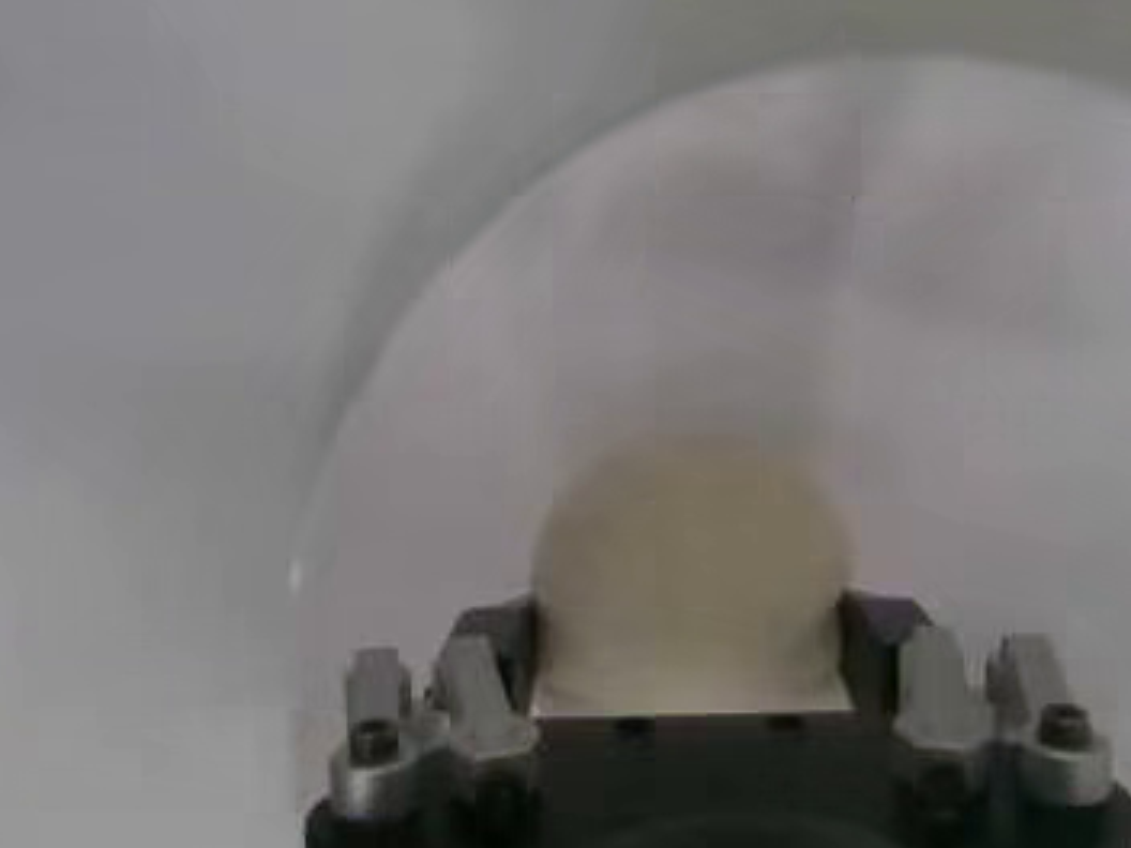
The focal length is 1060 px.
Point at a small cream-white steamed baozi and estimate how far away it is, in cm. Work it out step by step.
Position in the image: (689, 563)
Edges: (531, 576), (849, 576)
Span in pixels = 849 - 531 = 318 px
Real span ~ 7.0 cm
Distance = focal length * real span / span in pixels = 1060 * 7.0 / 318 = 23.3 cm
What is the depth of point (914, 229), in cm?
28.1
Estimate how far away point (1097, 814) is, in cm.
15.0
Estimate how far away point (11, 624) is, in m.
0.28
